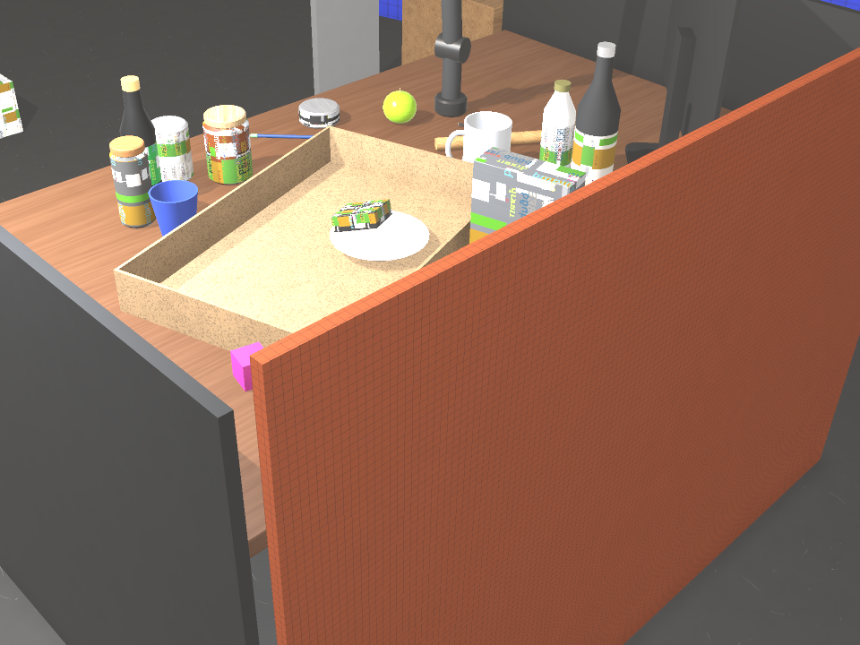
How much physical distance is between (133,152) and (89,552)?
2.154ft

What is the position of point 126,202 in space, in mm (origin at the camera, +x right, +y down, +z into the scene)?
(-520, -207, 1811)

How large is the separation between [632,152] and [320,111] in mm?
644

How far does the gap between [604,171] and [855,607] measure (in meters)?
1.07

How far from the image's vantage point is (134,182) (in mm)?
1791

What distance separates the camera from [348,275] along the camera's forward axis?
173.2cm

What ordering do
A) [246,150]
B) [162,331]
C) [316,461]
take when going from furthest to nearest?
[246,150], [162,331], [316,461]

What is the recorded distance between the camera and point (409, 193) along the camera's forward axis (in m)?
1.97

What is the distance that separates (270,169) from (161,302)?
0.41 meters

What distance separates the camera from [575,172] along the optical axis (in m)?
1.60

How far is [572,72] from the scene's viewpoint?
8.134 ft

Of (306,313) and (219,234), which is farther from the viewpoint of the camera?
(219,234)

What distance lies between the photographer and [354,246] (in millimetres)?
1799

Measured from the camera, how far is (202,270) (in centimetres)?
173.4

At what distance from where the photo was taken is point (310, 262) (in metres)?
1.76

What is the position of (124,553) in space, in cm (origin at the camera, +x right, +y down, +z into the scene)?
(-44.5, 33.7, 154.0)

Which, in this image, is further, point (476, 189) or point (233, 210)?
point (233, 210)

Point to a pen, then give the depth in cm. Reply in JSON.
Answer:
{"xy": [281, 136], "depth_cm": 215.0}
